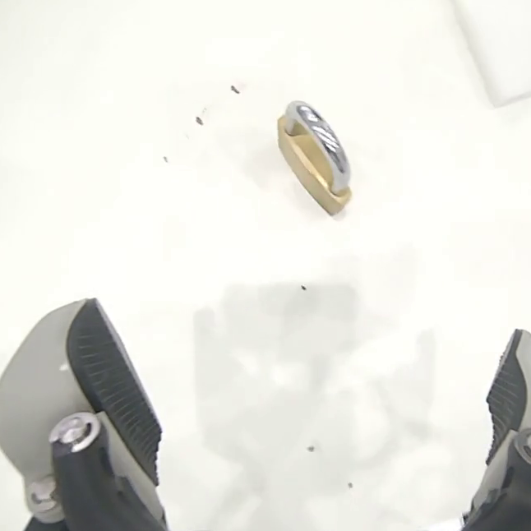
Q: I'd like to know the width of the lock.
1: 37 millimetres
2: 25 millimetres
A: 2
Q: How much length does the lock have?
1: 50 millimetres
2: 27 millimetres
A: 1
